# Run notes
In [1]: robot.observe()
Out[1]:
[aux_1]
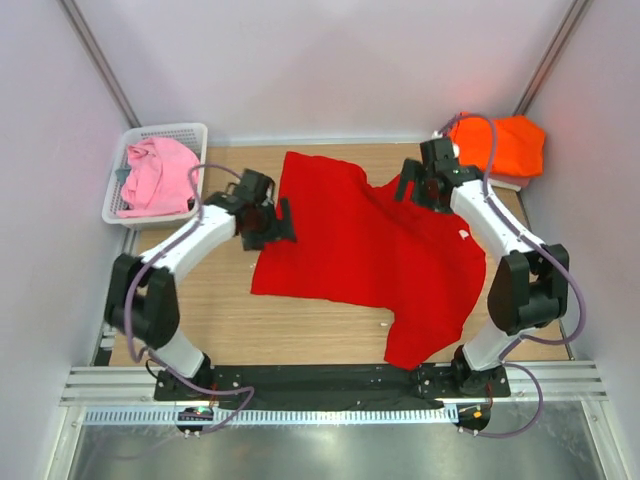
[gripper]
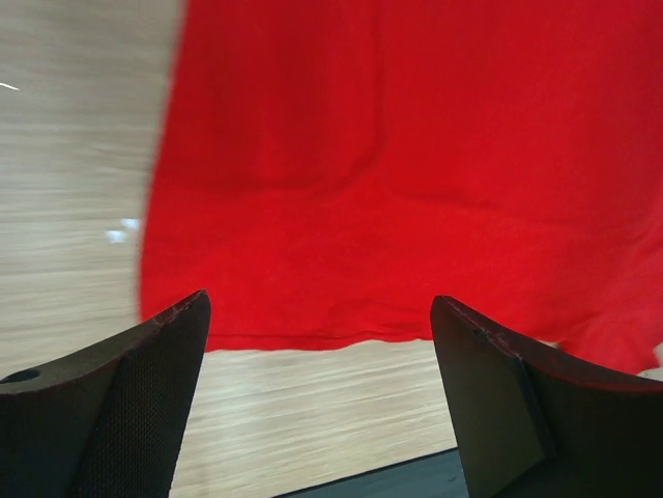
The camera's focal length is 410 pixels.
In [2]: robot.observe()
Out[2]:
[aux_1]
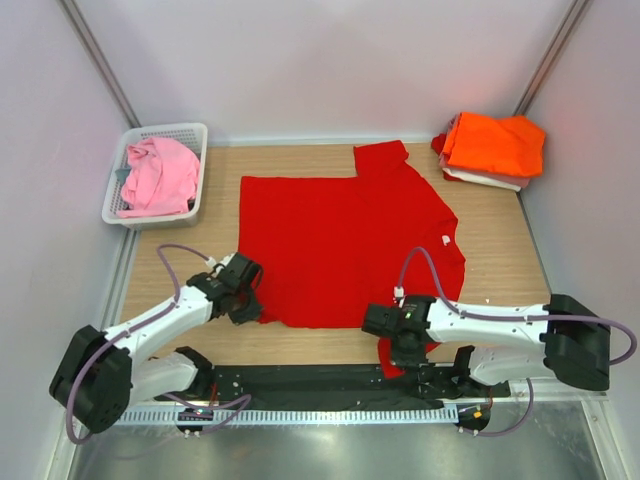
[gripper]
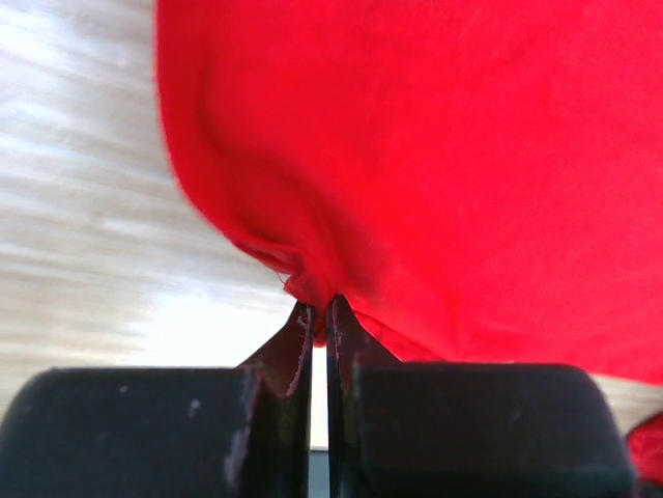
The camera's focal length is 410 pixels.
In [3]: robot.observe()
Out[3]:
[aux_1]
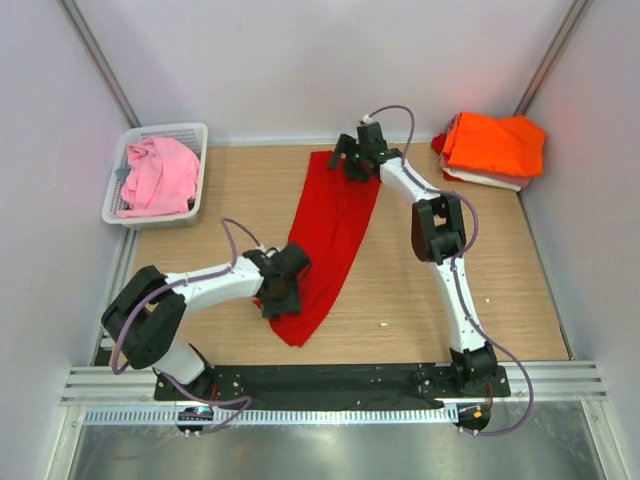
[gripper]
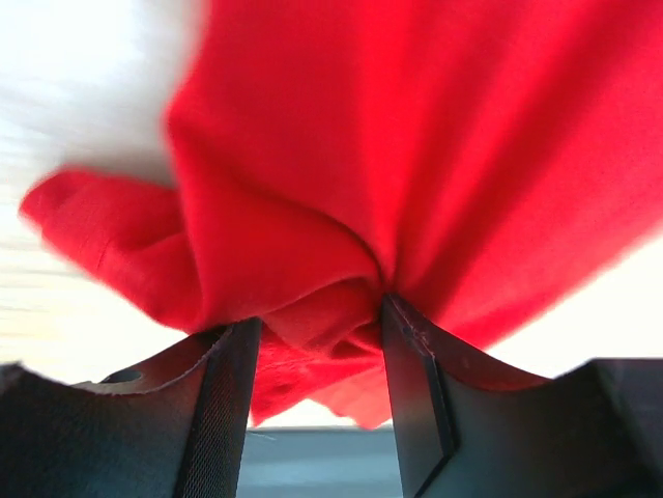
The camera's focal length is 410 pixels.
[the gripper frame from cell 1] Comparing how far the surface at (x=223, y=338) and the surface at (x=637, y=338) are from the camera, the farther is the surface at (x=637, y=338).
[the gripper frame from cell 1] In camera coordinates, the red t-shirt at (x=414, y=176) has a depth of 25.9 cm.
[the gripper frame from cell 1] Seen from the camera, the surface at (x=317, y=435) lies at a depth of 34.1 cm.
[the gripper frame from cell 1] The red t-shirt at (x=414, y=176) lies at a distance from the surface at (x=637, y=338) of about 36.0 cm.
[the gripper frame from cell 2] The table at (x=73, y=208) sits 12.3 cm from the camera.
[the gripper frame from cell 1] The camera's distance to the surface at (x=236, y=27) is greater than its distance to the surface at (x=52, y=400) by 12.8 cm.
